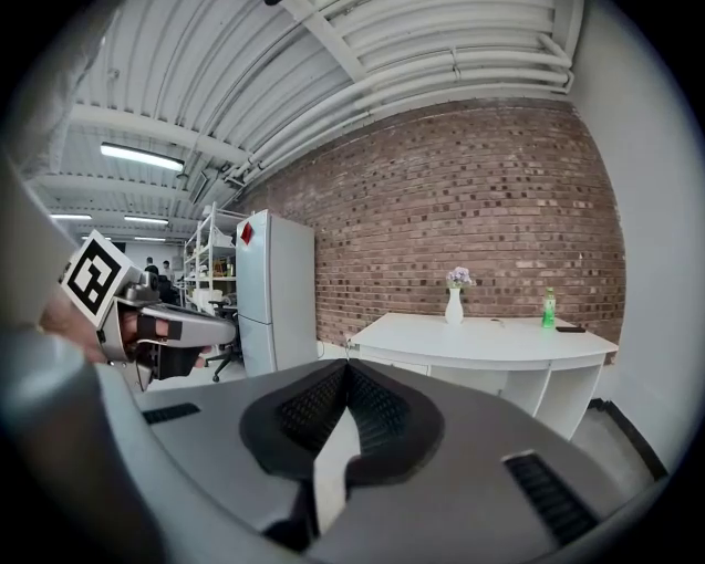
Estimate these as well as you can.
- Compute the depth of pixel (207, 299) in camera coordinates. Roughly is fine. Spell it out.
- one hundred eighty-six centimetres
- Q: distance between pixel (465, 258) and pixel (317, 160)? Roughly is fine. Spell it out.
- one hundred seventy-eight centimetres
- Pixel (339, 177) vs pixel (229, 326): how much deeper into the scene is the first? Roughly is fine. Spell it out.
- one hundred thirty-one centimetres
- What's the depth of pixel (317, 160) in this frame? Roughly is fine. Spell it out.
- one hundred sixty centimetres
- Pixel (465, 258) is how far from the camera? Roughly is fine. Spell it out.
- one hundred centimetres
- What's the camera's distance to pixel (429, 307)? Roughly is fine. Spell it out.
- one hundred thirteen centimetres
